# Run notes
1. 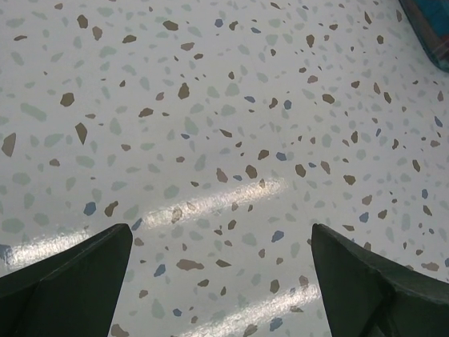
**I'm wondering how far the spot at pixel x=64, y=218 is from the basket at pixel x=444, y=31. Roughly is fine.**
roughly 617 mm

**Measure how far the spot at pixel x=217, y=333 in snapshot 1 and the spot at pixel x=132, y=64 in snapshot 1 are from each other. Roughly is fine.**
roughly 342 mm

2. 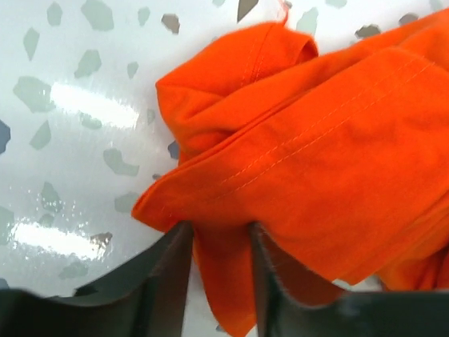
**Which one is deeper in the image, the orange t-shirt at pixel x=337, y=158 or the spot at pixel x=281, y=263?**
the orange t-shirt at pixel x=337, y=158

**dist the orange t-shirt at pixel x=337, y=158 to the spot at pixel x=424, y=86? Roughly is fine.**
roughly 51 mm

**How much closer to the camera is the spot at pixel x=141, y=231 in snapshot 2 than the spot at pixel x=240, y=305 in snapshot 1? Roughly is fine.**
191 mm

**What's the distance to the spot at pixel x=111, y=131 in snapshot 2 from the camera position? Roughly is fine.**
roughly 162 mm

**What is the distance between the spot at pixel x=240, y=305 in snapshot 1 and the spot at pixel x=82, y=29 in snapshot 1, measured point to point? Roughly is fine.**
roughly 395 mm

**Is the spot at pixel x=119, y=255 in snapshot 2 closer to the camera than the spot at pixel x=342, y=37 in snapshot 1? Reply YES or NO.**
YES

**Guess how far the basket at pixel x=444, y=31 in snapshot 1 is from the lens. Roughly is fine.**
roughly 494 mm

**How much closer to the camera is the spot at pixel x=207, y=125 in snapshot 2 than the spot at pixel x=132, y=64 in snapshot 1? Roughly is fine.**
275 mm

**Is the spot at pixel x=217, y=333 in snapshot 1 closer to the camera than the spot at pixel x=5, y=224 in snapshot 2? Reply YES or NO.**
NO

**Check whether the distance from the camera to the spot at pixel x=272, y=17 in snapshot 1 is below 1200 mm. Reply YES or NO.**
YES

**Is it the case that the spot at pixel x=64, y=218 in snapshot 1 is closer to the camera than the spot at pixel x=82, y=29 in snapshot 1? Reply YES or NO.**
YES

